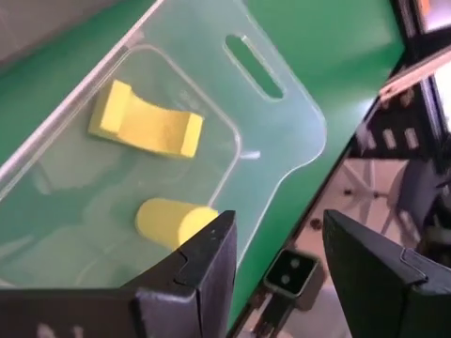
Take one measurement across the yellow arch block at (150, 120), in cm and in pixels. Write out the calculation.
Real size ≈ 6.4 cm
Opposite edges: (96, 104), (199, 135)
Size in the image = √((199 - 96)² + (135 - 104)²) = 108 px
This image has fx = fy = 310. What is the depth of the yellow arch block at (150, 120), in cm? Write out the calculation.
Depth = focal length · real size / size in the image = 310 · 6.4 / 108 = 18.4 cm
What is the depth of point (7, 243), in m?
0.17
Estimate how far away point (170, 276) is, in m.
0.06
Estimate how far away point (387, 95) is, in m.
0.45
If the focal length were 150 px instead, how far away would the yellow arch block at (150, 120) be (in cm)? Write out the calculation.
Depth = focal length · real size / size in the image = 150 · 6.4 / 108 = 8.9 cm
